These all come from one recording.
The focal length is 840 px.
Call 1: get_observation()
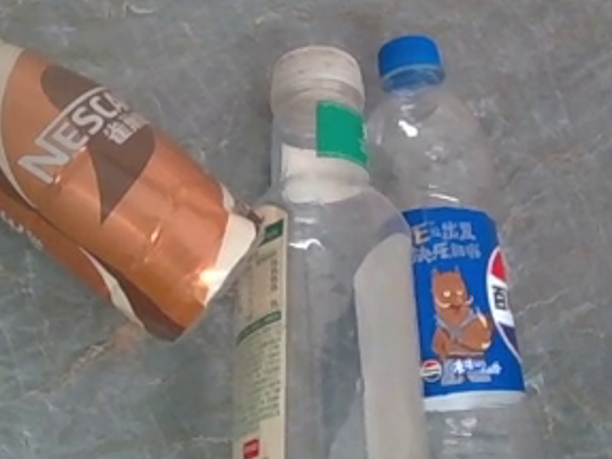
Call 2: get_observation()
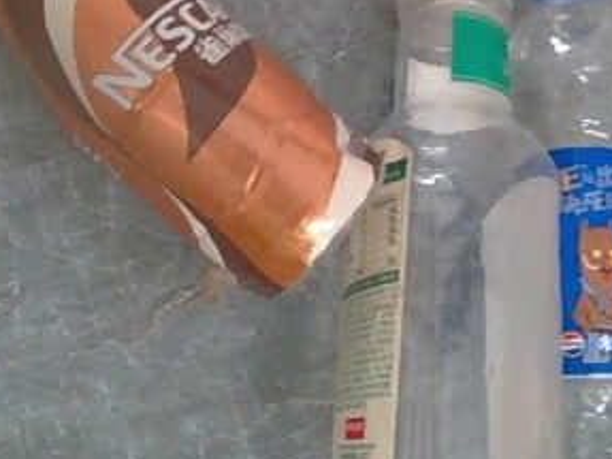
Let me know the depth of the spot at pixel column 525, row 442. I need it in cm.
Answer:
23.7 cm
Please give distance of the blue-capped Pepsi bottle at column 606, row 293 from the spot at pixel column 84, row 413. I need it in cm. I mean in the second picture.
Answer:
16.8 cm
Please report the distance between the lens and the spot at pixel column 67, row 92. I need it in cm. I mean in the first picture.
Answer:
27.1 cm
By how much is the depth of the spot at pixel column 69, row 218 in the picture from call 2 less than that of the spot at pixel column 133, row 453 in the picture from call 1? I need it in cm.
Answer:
4.9 cm
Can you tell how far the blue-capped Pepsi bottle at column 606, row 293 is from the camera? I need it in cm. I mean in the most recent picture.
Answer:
27.4 cm
